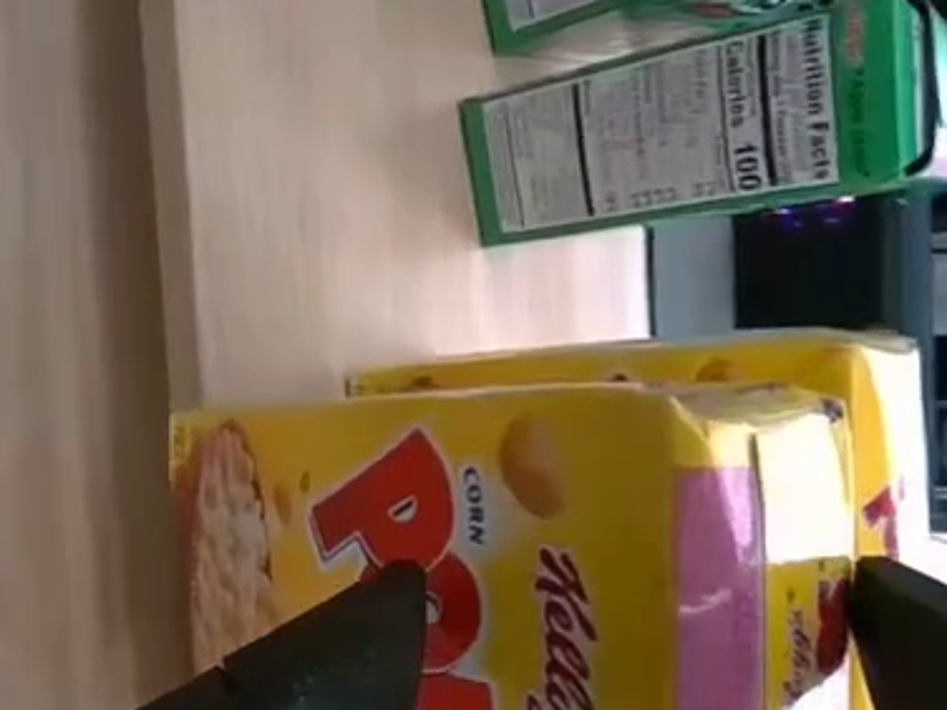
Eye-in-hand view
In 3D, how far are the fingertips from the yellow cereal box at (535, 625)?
2 cm

